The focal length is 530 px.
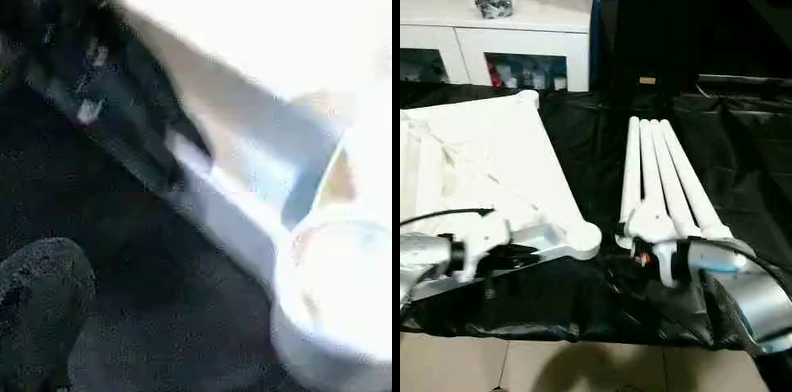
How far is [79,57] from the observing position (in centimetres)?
18.2

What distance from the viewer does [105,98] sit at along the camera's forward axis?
180 mm

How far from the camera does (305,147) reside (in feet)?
0.66

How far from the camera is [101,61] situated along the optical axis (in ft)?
0.59

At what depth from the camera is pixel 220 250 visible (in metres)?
0.20
